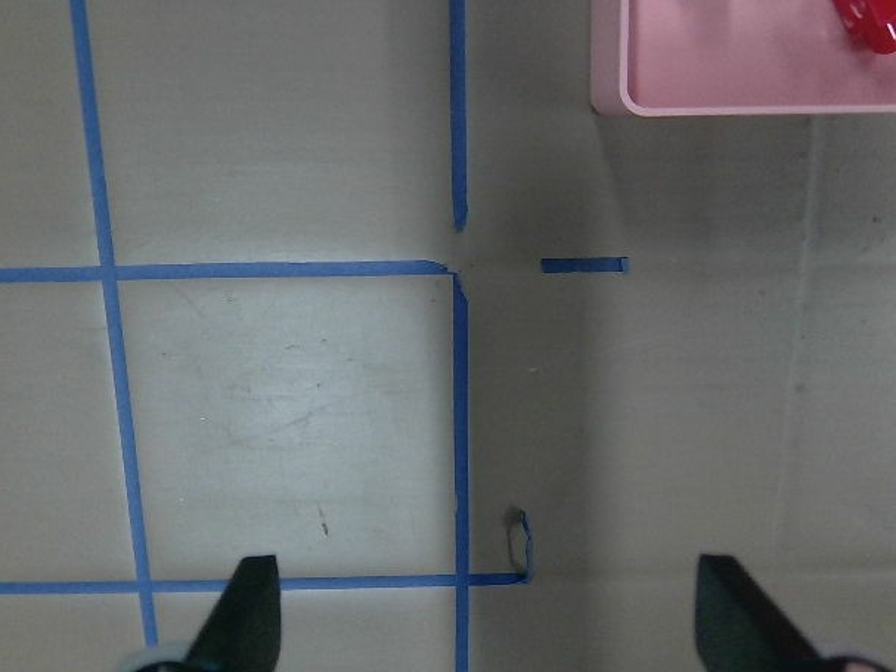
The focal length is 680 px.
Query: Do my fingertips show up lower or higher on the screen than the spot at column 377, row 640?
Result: Higher
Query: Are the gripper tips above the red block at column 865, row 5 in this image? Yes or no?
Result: No
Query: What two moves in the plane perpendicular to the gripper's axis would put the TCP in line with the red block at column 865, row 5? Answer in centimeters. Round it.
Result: right: 25, up: 22
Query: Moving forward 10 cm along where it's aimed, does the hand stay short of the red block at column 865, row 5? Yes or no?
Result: Yes
